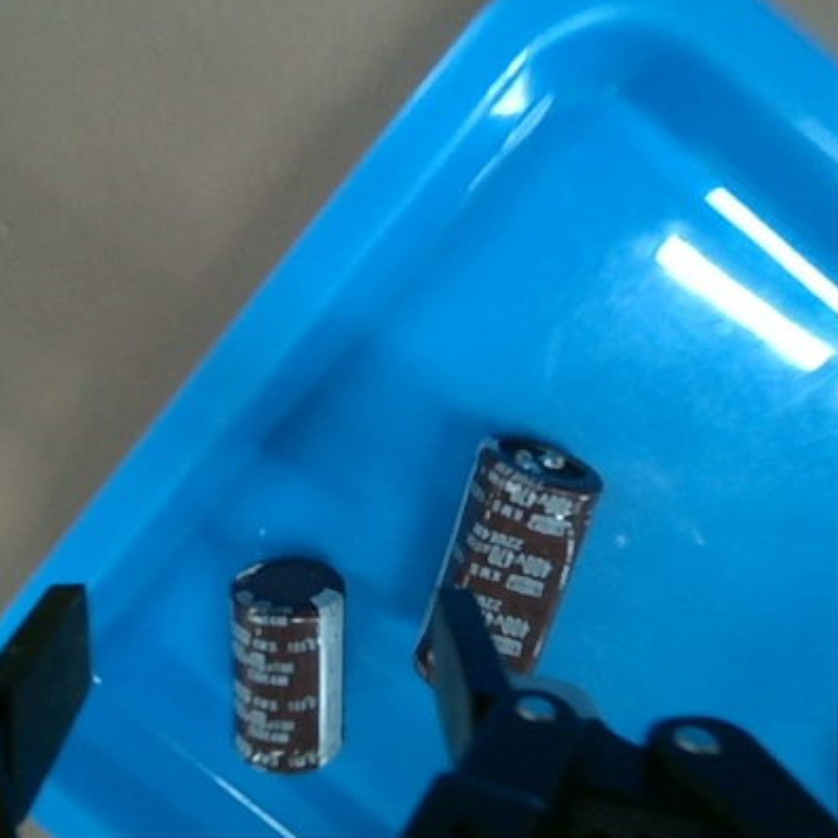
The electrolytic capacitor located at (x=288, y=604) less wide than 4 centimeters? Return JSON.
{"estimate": true}
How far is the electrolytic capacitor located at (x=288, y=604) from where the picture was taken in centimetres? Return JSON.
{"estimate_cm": 20.2}
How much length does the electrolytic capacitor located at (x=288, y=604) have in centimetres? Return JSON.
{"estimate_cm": 5.3}
